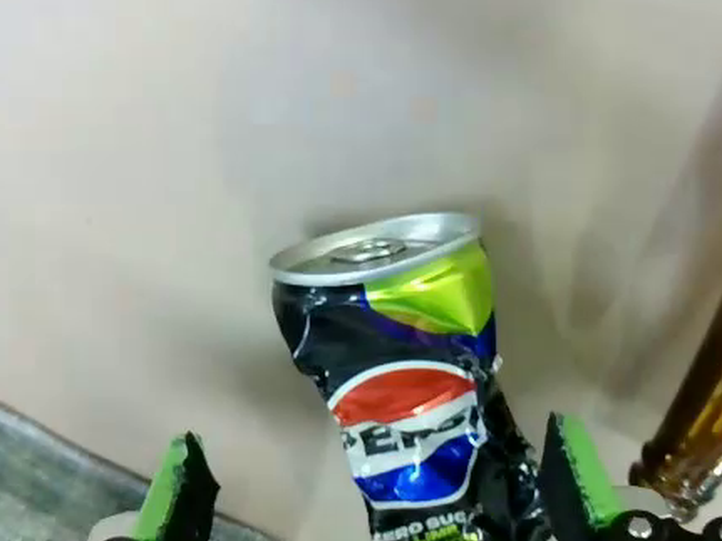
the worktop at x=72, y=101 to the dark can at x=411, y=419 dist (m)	0.137
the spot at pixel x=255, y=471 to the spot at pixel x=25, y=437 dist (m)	0.096
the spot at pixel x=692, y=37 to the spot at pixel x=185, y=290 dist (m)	0.167
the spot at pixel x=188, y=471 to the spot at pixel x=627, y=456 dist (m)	0.139
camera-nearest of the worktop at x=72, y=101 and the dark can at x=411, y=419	dark can
